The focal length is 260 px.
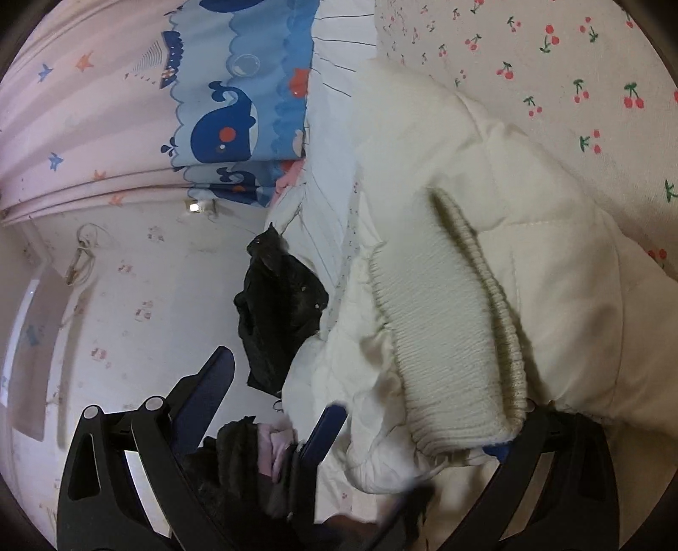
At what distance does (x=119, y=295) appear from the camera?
3.216 ft

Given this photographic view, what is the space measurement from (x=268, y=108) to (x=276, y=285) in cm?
51.8

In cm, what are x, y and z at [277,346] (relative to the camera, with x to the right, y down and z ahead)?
(-17.1, 20.1, 70.6)

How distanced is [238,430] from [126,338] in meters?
0.82

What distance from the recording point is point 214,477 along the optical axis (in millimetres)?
446

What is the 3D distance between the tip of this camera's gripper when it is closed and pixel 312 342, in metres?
0.58

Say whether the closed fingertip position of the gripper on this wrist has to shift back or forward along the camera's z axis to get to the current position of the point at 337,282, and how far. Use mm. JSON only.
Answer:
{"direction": "forward", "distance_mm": 437}

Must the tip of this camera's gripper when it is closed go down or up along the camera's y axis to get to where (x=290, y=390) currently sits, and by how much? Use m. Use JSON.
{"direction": "down", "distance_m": 0.270}

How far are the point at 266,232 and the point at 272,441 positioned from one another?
609mm

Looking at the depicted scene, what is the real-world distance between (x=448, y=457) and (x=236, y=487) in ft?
1.83

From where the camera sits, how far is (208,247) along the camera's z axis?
1200 mm

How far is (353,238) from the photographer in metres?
0.44

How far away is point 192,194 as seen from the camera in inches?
33.28

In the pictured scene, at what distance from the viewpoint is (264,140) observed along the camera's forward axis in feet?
2.27

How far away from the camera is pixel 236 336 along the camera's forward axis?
3.356 feet

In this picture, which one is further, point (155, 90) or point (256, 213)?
point (256, 213)

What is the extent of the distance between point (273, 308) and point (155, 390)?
690mm

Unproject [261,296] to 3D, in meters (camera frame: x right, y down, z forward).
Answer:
(-0.204, 0.056, 0.672)

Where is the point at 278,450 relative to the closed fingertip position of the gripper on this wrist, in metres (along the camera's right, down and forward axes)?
(-0.142, 0.372, 0.372)

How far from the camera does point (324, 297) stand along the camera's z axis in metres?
0.66

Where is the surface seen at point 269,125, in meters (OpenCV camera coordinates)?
(-0.204, -0.444, 0.664)

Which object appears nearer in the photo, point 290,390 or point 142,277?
point 290,390

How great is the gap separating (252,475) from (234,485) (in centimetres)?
5.4

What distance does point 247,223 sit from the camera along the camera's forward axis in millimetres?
1103

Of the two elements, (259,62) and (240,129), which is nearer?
(259,62)
